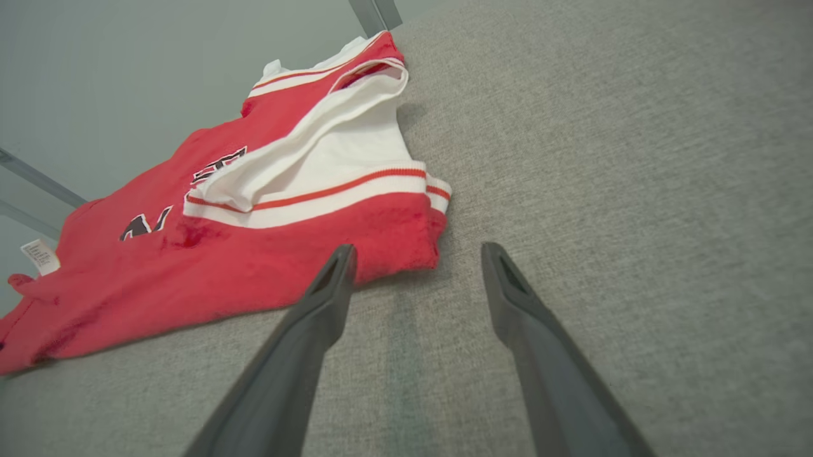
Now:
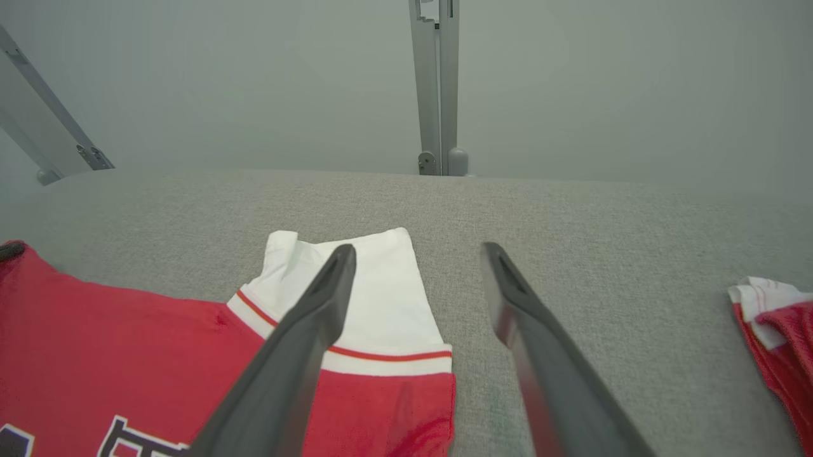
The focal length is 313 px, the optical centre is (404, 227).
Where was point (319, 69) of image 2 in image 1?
[252, 22]
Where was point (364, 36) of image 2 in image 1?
out of view
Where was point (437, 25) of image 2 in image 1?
out of view
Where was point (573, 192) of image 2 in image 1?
out of view
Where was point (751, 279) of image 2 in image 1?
out of view
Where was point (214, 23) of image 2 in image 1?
[144, 25]
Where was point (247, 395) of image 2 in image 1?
on the gripper
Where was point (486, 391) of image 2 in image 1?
[474, 78]
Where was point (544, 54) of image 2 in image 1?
out of view
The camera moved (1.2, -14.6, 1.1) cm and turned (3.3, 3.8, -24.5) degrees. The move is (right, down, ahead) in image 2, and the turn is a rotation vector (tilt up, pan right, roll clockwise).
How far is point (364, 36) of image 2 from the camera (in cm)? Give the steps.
In image 1: out of view, so can't triangulate
Depth by eye ≈ 49.6 cm
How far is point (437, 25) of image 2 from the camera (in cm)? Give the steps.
In image 1: out of view, so can't triangulate
Depth by eye ≈ 47.4 cm
